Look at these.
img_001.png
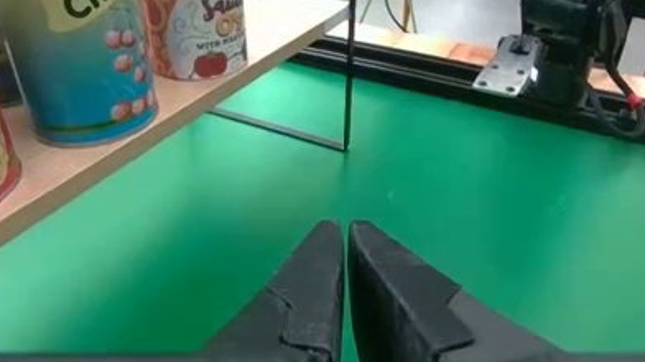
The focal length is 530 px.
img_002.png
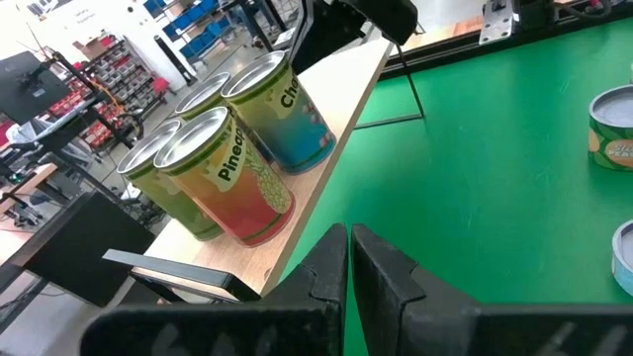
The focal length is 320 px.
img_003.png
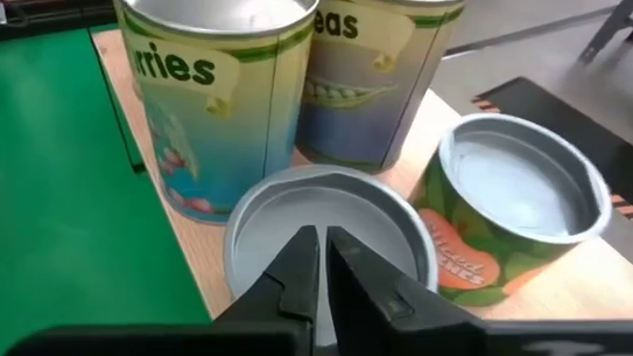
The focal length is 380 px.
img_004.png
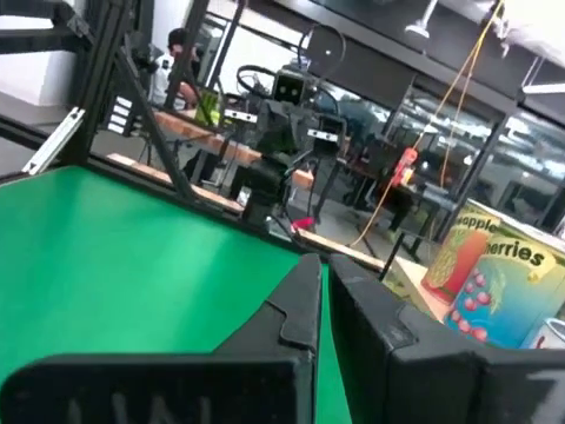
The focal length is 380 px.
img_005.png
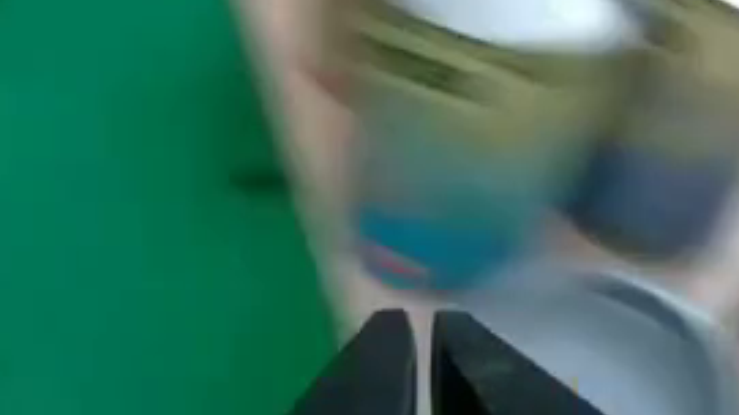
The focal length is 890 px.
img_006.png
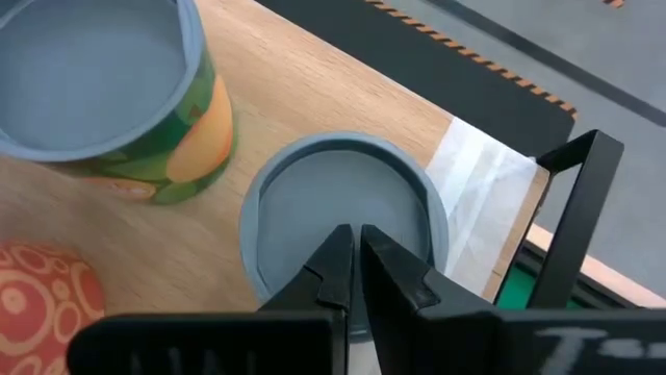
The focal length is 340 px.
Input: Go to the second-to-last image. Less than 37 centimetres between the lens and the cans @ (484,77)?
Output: yes
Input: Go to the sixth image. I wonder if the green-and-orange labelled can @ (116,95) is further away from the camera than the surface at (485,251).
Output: no
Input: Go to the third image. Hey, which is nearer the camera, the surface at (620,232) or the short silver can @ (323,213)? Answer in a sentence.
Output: When the surface at (620,232) and the short silver can @ (323,213) are compared by distance to the camera, the closer is the short silver can @ (323,213).
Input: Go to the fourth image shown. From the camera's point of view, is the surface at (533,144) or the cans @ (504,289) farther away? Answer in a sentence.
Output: When the cans @ (504,289) and the surface at (533,144) are compared by camera distance, the farther is the surface at (533,144).
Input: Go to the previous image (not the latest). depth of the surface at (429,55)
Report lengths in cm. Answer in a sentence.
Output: The surface at (429,55) lies at roughly 21.1 centimetres from the camera.
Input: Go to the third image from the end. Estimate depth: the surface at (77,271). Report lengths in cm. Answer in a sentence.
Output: The depth of the surface at (77,271) is 45.1 centimetres.
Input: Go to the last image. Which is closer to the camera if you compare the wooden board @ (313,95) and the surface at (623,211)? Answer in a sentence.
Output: Of the wooden board @ (313,95) and the surface at (623,211), the lower depth value goes to the wooden board @ (313,95).
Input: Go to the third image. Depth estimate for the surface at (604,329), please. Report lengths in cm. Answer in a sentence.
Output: The distance from the camera to the surface at (604,329) is 3.7 centimetres.
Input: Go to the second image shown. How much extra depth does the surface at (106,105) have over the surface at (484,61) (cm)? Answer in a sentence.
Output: How much farther the surface at (106,105) is than the surface at (484,61) from the camera: 270.2 centimetres.
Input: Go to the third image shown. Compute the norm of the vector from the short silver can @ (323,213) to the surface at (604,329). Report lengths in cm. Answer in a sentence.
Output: From the short silver can @ (323,213) to the surface at (604,329) it is 10.3 centimetres.
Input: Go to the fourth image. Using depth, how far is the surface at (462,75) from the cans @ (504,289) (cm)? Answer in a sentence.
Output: A straight line from the surface at (462,75) to the cans @ (504,289) would be 486.0 centimetres long.
